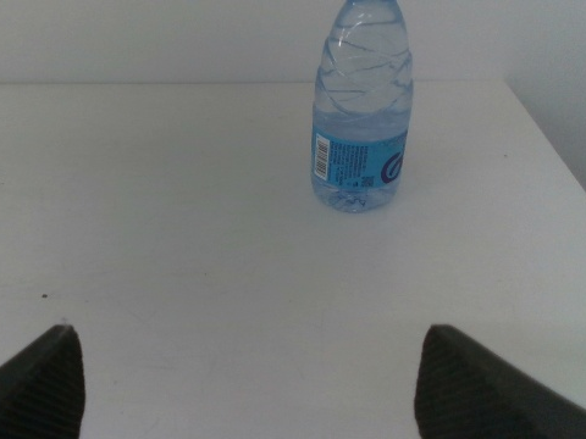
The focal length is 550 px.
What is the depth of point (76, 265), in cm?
37.4
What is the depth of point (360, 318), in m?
0.326
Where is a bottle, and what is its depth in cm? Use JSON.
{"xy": [363, 96], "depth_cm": 35.4}
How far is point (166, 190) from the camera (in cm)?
44.3
